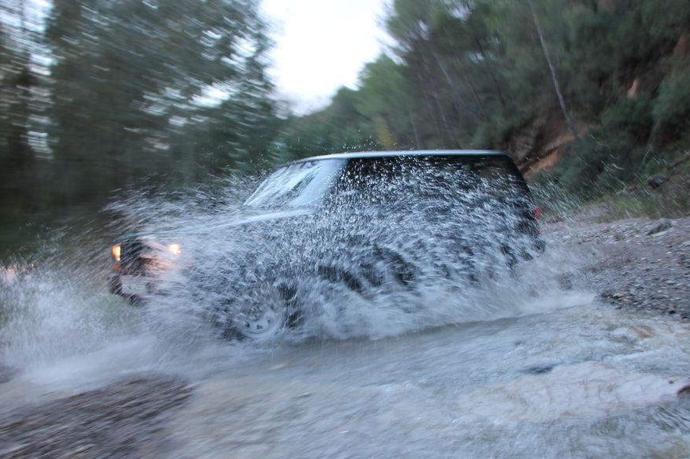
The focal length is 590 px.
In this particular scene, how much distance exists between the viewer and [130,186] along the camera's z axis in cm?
708

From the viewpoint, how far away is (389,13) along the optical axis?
31026mm

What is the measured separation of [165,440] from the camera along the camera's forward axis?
8.91ft

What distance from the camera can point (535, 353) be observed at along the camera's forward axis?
3651 millimetres

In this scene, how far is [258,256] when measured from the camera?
13.7 ft

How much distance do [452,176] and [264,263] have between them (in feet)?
6.82

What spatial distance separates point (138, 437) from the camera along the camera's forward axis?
2.78 meters

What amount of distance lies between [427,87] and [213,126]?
2822 centimetres

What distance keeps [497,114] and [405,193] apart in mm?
28676

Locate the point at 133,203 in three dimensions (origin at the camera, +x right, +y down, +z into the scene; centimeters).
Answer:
(-260, -31, 722)

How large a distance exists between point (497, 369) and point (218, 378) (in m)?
1.76

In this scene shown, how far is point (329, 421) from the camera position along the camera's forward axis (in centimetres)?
281

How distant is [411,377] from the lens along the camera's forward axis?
11.3ft

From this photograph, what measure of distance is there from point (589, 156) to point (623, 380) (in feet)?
73.8

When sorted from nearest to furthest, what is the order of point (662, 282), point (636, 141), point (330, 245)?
point (330, 245)
point (662, 282)
point (636, 141)

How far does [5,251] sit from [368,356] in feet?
13.7

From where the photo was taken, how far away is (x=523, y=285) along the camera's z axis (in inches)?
233

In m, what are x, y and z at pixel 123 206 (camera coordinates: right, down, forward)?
(-2.65, -0.27, 7.03)

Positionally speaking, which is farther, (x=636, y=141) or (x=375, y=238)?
(x=636, y=141)

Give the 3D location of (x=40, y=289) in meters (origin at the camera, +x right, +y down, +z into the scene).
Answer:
(-3.34, 0.66, 6.35)

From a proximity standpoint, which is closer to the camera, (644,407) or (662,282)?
(644,407)

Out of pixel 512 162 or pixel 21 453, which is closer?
pixel 21 453

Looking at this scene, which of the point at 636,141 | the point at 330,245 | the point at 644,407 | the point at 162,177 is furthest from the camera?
the point at 636,141
